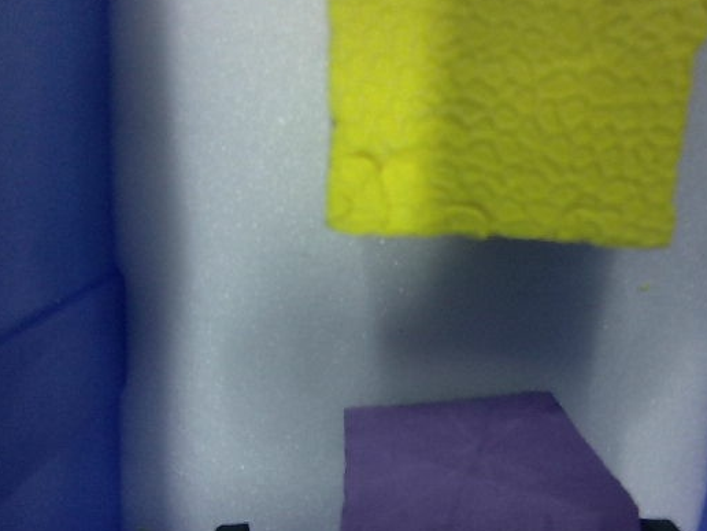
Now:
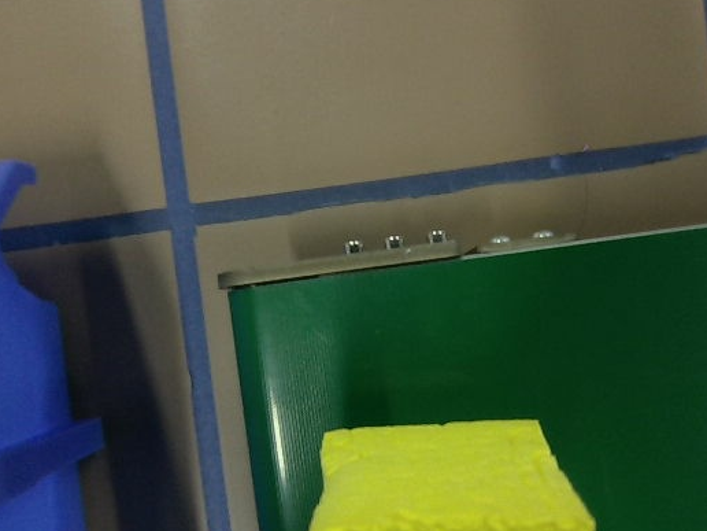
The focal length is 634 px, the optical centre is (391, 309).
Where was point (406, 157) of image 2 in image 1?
out of view
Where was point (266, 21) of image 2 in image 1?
out of view
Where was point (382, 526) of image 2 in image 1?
moved
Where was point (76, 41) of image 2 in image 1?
out of view
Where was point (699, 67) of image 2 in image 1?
out of view
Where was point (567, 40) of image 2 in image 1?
out of view
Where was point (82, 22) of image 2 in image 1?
out of view
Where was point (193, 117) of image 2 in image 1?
out of view
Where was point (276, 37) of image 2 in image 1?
out of view
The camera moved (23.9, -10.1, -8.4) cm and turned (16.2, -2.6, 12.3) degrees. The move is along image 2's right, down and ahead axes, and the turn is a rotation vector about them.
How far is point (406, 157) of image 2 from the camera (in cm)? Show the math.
Match in image 1: out of view, so can't triangulate
Depth: about 27.9 cm
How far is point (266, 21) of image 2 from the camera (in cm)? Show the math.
Match in image 1: out of view, so can't triangulate
Depth: about 27.9 cm
